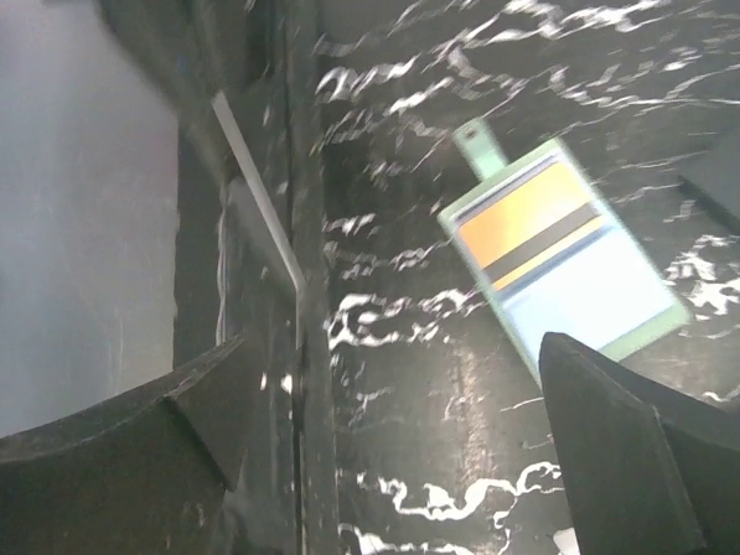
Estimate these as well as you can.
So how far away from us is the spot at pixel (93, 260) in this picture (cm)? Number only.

55.6

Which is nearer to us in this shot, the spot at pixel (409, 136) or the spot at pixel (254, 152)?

spot at pixel (409, 136)

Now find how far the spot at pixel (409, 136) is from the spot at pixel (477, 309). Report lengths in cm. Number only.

15.4

